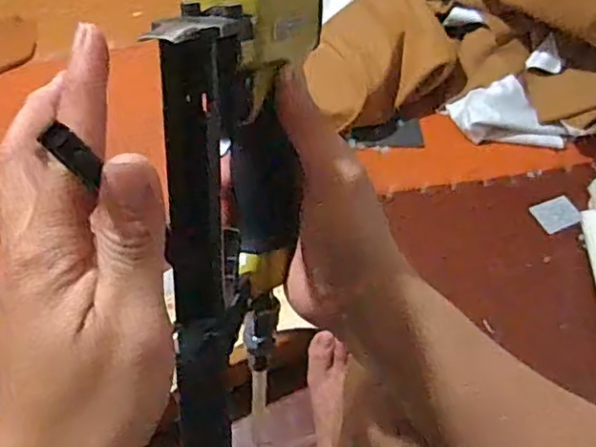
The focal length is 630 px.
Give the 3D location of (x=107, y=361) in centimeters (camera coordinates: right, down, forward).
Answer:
(-6.4, 4.6, 21.2)

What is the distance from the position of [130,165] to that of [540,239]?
0.93 meters

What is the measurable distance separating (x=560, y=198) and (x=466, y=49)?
1.059 feet

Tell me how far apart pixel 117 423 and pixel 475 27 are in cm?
109.7

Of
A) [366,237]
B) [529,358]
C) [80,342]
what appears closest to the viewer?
[80,342]

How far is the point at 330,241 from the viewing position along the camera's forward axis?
32.0 cm

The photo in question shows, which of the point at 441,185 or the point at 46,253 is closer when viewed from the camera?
the point at 46,253

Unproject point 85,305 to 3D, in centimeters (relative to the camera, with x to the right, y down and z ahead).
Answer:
(-7.3, 2.8, 21.6)

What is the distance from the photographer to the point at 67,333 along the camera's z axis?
8.30 inches

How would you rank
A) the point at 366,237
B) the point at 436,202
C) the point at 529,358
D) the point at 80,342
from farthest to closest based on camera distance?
the point at 436,202 > the point at 529,358 > the point at 366,237 > the point at 80,342

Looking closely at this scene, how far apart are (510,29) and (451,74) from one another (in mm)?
129

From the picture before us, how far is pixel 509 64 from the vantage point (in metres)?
1.14

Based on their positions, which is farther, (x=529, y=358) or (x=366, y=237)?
(x=529, y=358)

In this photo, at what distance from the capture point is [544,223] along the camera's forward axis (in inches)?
40.85

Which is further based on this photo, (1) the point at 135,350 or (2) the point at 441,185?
(2) the point at 441,185

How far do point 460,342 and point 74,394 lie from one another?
0.20 metres

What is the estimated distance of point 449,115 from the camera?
114.4 cm

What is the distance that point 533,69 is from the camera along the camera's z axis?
1108 mm

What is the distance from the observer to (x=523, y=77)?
1.11 meters

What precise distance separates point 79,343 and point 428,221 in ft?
3.04

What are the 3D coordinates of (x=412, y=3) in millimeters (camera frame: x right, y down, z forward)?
(208, -403, 1138)

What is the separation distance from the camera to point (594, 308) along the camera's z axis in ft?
3.03

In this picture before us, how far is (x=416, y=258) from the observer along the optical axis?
3.516 ft
